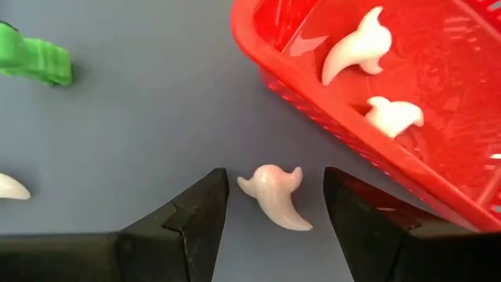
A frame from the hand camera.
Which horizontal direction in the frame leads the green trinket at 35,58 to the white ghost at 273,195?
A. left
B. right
B.

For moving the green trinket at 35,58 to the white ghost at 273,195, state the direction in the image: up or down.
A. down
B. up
A.

